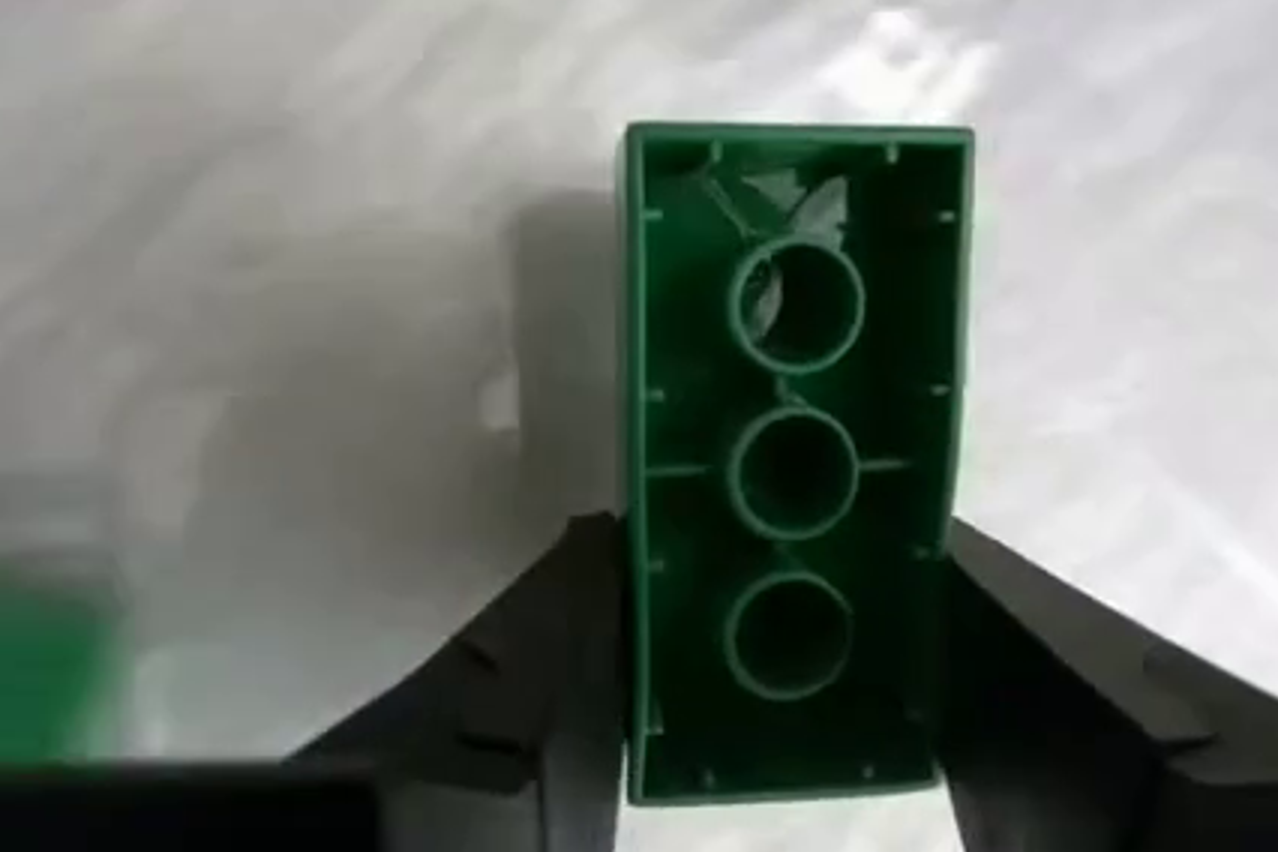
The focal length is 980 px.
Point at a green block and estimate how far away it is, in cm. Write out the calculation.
Pixel: (793, 223)
Edges: (795, 127), (795, 796)
Apparent span = 796 - 127 = 669 px
Physical span ~ 6.0 cm
Distance from the camera = focal length * physical span / apparent span = 980 * 6.0 / 669 = 8.8 cm
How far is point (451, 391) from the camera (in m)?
0.113
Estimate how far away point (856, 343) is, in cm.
9.4
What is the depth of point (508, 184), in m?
0.114
